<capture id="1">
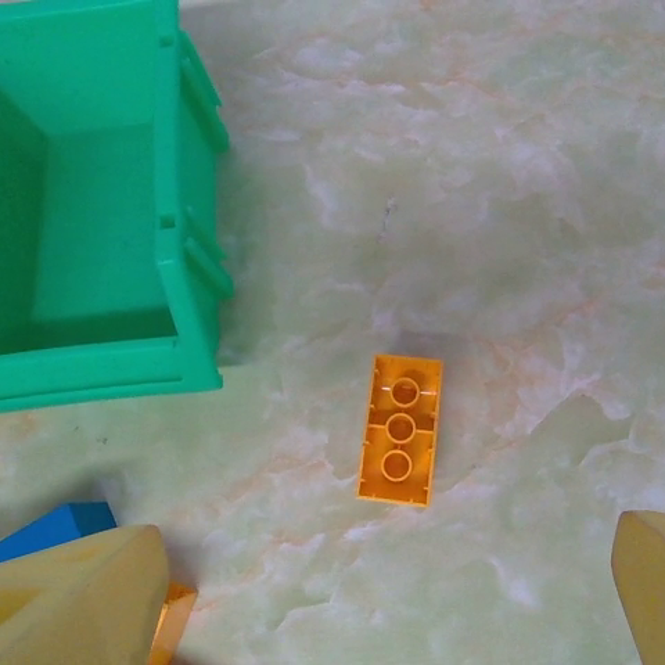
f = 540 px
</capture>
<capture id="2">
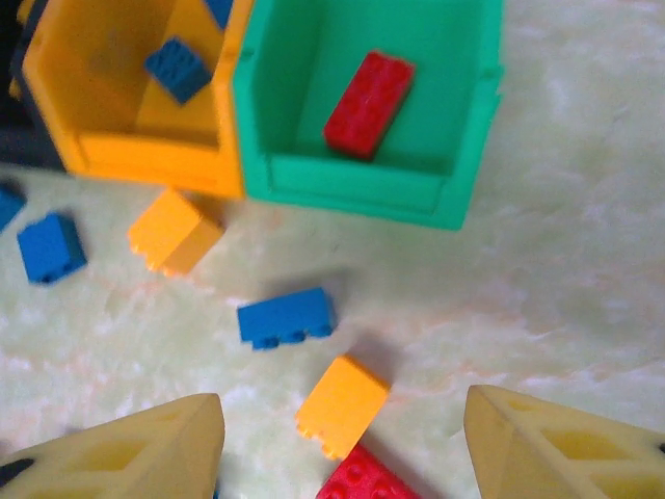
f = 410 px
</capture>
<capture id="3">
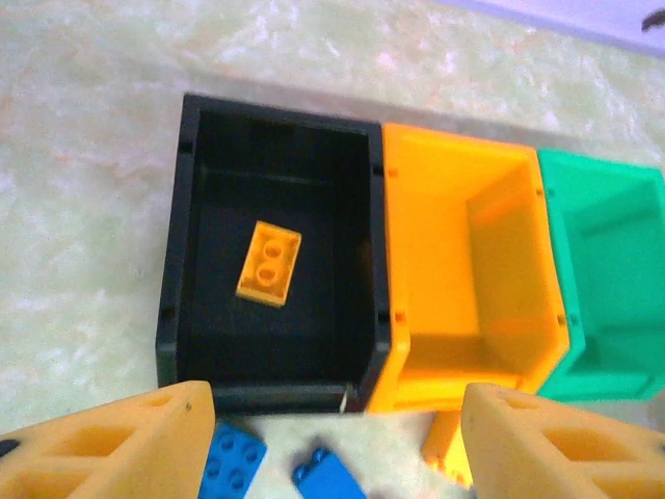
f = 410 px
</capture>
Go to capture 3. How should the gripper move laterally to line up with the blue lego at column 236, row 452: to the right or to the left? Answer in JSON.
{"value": "left"}
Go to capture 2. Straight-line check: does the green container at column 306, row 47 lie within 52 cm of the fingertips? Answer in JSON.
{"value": true}
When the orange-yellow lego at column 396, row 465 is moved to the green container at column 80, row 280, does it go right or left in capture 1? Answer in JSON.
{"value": "left"}
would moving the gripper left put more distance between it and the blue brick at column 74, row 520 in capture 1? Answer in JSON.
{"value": false}
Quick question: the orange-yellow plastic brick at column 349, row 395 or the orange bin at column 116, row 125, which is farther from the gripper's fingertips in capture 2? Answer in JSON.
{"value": "orange bin"}
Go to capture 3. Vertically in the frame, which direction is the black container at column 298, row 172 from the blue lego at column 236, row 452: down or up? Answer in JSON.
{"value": "up"}
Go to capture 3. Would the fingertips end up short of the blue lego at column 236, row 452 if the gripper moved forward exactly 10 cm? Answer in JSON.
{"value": false}
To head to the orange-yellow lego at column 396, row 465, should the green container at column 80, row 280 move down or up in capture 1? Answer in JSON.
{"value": "down"}
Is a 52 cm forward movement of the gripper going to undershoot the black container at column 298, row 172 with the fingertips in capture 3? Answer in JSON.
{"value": false}
